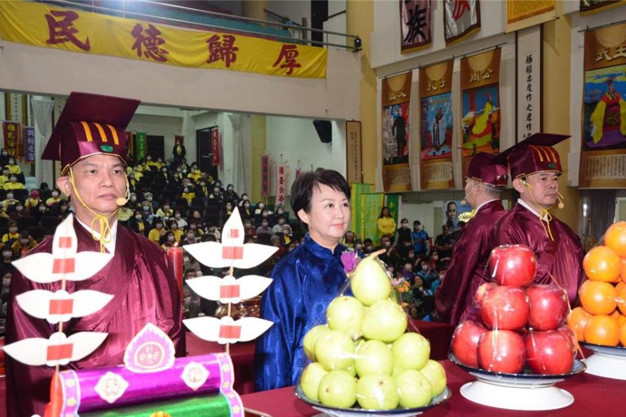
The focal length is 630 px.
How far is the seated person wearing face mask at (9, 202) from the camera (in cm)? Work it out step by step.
Edge pixels: (14, 194), (2, 206)
Actual span: about 25.6 cm
Apparent span = sqrt((14 - 2)^2 + (206 - 194)^2) = 17 px
Distance = focal length * actual span / apparent span = 630 * 25.6 / 17 = 948.7 cm
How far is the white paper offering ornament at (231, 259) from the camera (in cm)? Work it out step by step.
Edge pixels: (235, 207), (235, 343)
Actual span: about 22.6 cm
Apparent span = 343 - 207 = 136 px
Distance = focal length * actual span / apparent span = 630 * 22.6 / 136 = 104.7 cm
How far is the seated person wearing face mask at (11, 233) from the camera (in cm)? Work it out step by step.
Edge pixels: (15, 221), (3, 243)
Actual span: about 31.7 cm
Apparent span = sqrt((15 - 3)^2 + (243 - 221)^2) = 25 px
Distance = focal length * actual span / apparent span = 630 * 31.7 / 25 = 798.8 cm
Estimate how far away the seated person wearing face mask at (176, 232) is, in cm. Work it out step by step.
Edge pixels: (170, 220), (180, 241)
Actual span: about 34.3 cm
Apparent span = sqrt((180 - 170)^2 + (241 - 220)^2) = 23 px
Distance = focal length * actual span / apparent span = 630 * 34.3 / 23 = 939.5 cm
